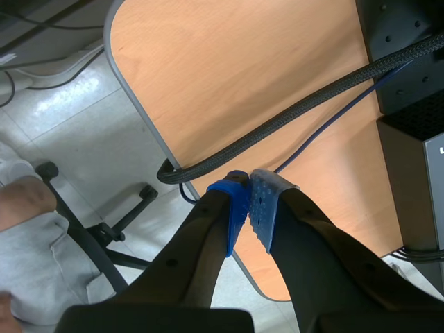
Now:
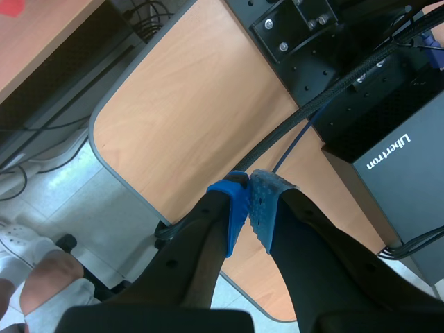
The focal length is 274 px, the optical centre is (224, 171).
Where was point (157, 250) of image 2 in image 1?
[141, 199]
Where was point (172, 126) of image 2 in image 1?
[213, 45]
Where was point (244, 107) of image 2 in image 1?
[306, 45]
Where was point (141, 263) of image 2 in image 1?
[122, 209]
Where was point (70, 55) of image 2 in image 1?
out of view
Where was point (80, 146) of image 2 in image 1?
[81, 69]
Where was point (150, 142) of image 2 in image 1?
[180, 59]
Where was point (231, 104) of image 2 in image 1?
[292, 36]
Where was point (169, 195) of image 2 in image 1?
[187, 132]
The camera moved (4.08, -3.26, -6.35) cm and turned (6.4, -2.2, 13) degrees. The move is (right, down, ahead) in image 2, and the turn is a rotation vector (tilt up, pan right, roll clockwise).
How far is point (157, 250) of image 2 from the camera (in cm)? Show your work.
Same point in image 1: (141, 199)
Lens distortion: small
With the camera's turn undone = (141, 199) rotated by (-6.4, 2.2, -13) degrees = (163, 247)
Parallax in x = 163 − 157 = 6 px, too small to triangulate
Depth by eye ≈ 121.1 cm
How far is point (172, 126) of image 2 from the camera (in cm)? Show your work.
Same point in image 1: (213, 45)
Lens distortion: small
With the camera's turn undone = (213, 45) rotated by (-6.4, 2.2, -13) degrees = (200, 85)
Parallax in y = 85 − 126 = -41 px
Pixels from centre = 85 − 171 = -86 px
Depth = (focal length × move down − pixels from centre × move ahead) ÷ parallax = (274 × (-3.26) − (-86) × (-6.35)) ÷ (-41) = (-893.24 − 546.1) ÷ (-41) = -1439.34 ÷ (-41) = 35.1 cm
